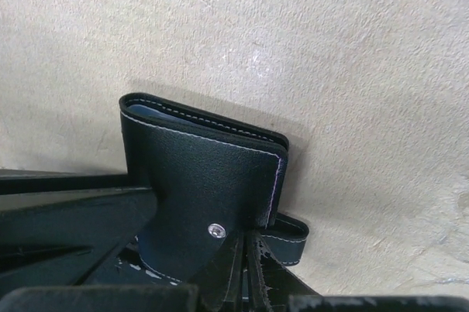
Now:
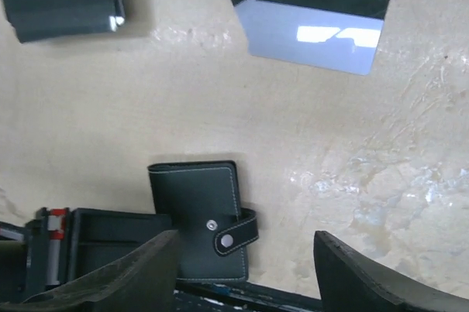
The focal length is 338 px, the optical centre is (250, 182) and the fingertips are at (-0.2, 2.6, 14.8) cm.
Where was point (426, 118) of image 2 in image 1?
out of view
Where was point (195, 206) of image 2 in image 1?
[193, 192]
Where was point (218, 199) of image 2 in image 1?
[239, 195]
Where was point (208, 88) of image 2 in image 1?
out of view
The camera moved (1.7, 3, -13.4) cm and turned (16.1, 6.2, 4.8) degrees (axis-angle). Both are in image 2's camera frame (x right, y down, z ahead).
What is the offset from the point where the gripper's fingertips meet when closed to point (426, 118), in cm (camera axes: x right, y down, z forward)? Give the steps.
Same point in image 1: out of view, so can't triangulate
Estimated depth: about 22.9 cm
Right of the camera: about 12.1 cm
Down from the camera: about -4.4 cm
Offset = (right, down, depth) - fingertips = (12.1, -4.4, 22.9) - (-0.2, 2.6, 14.8) = (12.3, -7.0, 8.1) cm
Between the fingers? no
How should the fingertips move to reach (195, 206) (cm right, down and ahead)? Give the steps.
Same point in image 1: (193, 192)
Lens distortion: small
With the camera's turn undone = (193, 192) rotated by (-16.1, -6.2, -4.8) degrees = (156, 299)
Parallax in y = 299 - 206 = 93 px
Pixels from centre = 299 - 182 = 117 px
Depth = (focal length * move down - pixels from centre * move ahead) / parallax = (338 * 3 - 117 * (-13.4)) / 93 = (1014 - (-1567.8)) / 93 = 2581.8 / 93 = 27.8 cm
Right of the camera = (x - centre x) * depth / focal length = (195 - 250) * 27.8 / 338 = -4.5 cm
Down from the camera = (y - centre y) * depth / focal length = (206 - 182) * 27.8 / 338 = 2.0 cm
Offset = (right, down, depth) - fingertips = (-4.5, 2.0, 27.8) - (-0.2, 2.6, 14.8) = (-4.3, -0.6, 13.0) cm
Between the fingers? no
